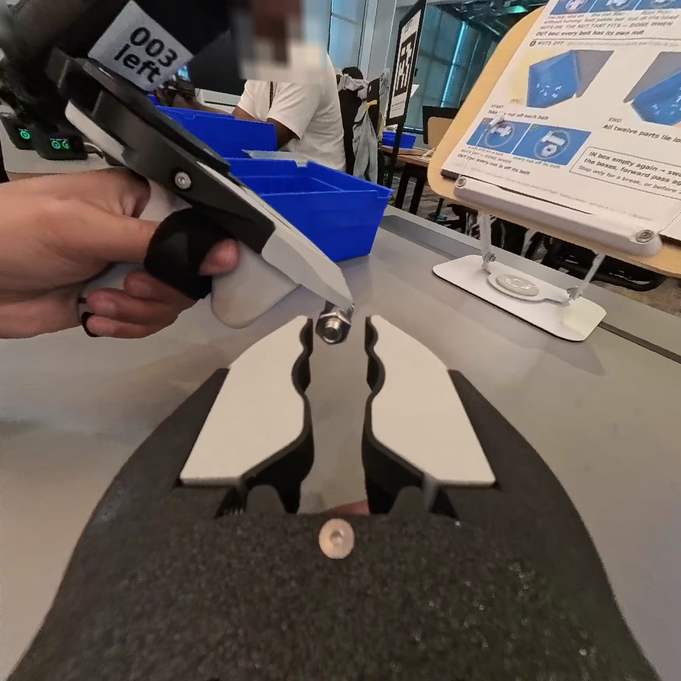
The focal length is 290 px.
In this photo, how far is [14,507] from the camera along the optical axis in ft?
0.48

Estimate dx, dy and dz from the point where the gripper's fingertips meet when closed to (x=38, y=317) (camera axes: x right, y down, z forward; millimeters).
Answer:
(-154, -2, 3)

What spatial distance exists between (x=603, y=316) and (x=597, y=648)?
0.52 metres

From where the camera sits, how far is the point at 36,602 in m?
0.12

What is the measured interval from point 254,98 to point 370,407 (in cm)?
162.2

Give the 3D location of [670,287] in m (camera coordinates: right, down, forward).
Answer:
(3.166, -0.509, 2.741)

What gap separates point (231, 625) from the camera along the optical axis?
0.132 feet

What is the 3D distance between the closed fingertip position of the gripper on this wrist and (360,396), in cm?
11.3

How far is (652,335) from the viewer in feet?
1.30

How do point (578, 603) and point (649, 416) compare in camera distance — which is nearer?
point (578, 603)

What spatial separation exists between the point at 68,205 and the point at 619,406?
0.42 m

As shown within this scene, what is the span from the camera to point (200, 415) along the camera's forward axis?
7.7 cm

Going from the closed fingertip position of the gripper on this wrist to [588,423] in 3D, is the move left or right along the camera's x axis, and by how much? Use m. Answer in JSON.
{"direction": "right", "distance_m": 0.218}

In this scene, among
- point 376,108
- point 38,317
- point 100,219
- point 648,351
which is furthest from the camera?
point 376,108

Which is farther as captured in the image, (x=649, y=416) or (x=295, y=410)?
(x=649, y=416)

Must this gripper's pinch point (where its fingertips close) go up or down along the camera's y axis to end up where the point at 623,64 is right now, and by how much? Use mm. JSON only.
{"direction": "up", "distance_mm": 272}

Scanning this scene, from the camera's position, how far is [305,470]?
7.6 cm

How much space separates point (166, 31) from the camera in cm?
12.7

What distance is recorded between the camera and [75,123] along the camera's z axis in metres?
0.11

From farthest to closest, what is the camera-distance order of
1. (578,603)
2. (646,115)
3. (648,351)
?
1. (648,351)
2. (646,115)
3. (578,603)

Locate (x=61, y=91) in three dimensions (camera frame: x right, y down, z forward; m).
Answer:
(-0.105, -0.093, 0.107)

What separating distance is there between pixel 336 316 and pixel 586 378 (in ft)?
1.02

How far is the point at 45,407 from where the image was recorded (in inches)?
7.59

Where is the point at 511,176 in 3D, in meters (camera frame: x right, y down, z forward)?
(0.203, -0.193, 0.338)

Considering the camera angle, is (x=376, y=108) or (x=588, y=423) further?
(x=376, y=108)

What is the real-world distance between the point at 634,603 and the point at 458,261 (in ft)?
1.52

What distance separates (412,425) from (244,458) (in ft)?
0.14
